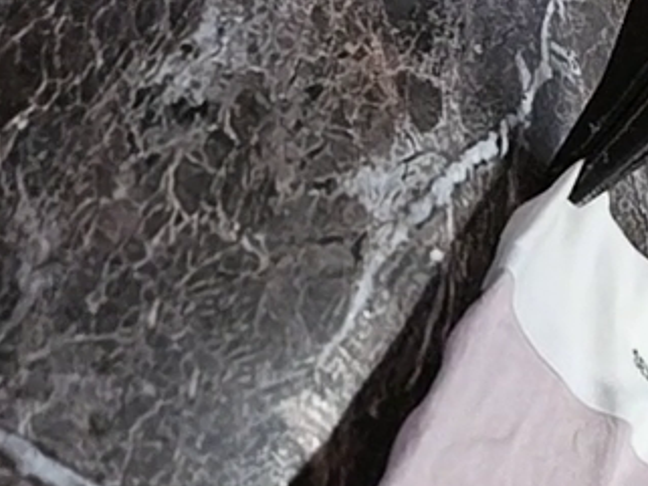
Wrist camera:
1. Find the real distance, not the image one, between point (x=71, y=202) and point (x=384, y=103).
8.1 centimeters
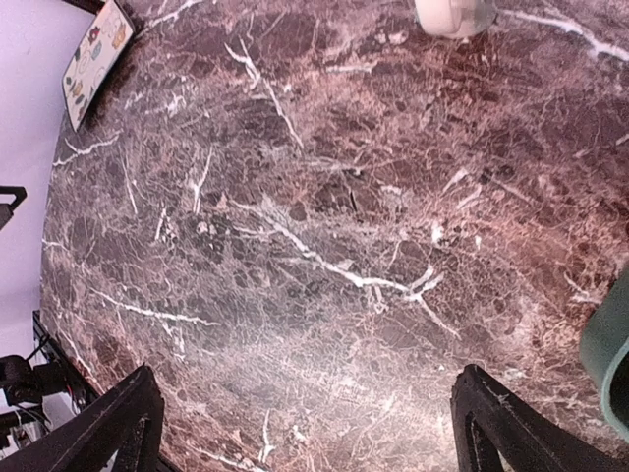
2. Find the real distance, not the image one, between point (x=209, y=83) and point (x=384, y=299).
28.7 centimeters
